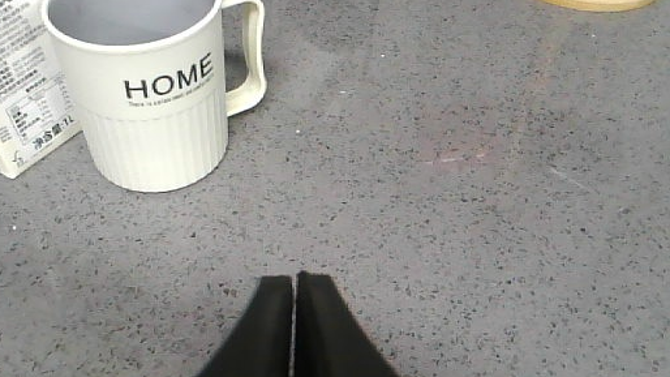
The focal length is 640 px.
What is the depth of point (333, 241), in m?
0.324
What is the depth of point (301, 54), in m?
0.441
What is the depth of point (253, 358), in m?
0.084
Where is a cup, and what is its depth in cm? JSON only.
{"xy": [134, 29], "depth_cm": 35.2}
